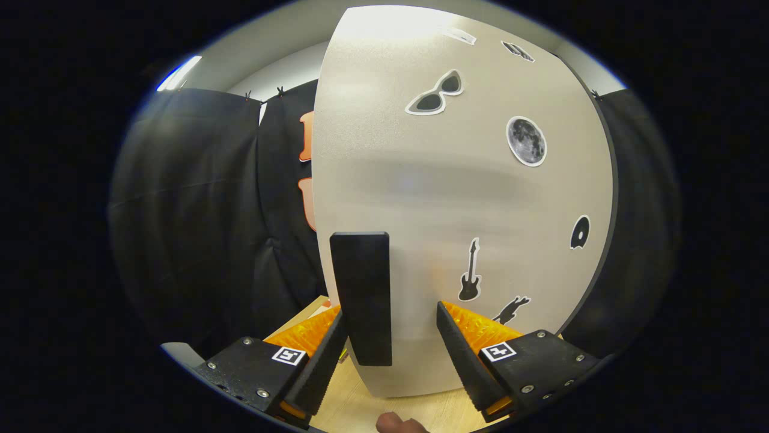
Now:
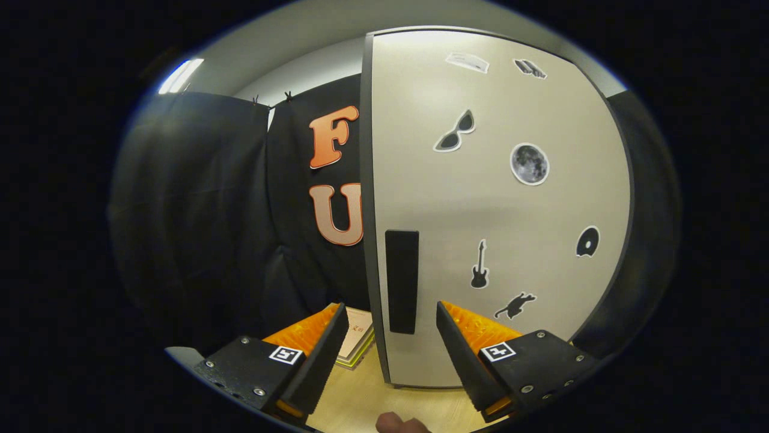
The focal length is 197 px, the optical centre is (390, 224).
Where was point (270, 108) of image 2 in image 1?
[262, 103]
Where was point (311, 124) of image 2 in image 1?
[302, 118]
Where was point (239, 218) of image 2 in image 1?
[229, 210]
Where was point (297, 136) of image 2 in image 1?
[287, 129]
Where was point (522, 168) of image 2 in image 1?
[520, 145]
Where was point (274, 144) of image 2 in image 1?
[265, 138]
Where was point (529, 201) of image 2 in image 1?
[529, 179]
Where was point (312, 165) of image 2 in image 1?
[302, 157]
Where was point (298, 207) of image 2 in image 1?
[288, 200]
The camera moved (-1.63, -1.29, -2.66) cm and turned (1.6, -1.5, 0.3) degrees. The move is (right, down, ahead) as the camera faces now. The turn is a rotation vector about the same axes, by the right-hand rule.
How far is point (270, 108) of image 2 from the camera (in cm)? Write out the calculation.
In image 1: (262, 103)
Lens distortion: too large to triangulate
Depth ≈ 83.2 cm
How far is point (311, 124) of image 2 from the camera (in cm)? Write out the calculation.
In image 1: (302, 118)
Lens distortion: too large to triangulate
Depth ≈ 76.1 cm
